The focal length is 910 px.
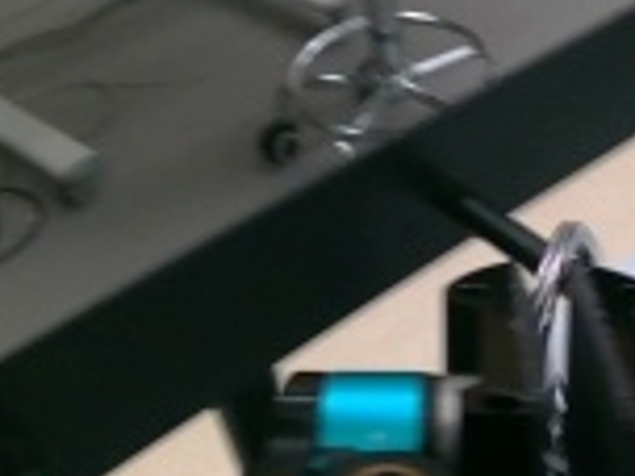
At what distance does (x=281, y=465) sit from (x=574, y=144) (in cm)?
8.5

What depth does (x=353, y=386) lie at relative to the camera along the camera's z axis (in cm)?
8.4

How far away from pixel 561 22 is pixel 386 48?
49.5 cm

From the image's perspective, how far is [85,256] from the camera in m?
1.434

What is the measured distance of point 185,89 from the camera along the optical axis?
171.5cm

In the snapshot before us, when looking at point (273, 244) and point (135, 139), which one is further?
point (135, 139)

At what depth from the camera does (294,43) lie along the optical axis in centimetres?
176.7

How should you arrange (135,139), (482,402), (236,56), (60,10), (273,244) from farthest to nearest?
(60,10), (236,56), (135,139), (273,244), (482,402)

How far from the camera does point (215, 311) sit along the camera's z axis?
0.120 metres

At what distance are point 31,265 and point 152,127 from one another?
0.341 metres

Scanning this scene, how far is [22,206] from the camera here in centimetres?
154.3

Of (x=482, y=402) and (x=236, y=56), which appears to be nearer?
(x=482, y=402)

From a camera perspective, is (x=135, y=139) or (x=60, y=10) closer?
(x=135, y=139)

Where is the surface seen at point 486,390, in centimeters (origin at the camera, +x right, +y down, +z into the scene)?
(1.5, 1.4, 8.0)

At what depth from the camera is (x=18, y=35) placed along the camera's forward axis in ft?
6.360

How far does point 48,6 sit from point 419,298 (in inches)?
70.91

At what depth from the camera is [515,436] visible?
0.075 meters

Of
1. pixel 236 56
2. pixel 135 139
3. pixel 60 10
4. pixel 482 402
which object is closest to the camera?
pixel 482 402

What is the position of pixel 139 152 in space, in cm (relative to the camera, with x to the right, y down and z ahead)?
(-29.0, -14.1, 159.9)

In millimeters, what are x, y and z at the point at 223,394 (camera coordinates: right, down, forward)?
(-12, 22, 126)

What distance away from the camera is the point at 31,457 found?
0.111m

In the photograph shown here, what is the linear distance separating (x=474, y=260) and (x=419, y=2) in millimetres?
1484

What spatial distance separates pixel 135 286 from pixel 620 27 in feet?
0.268
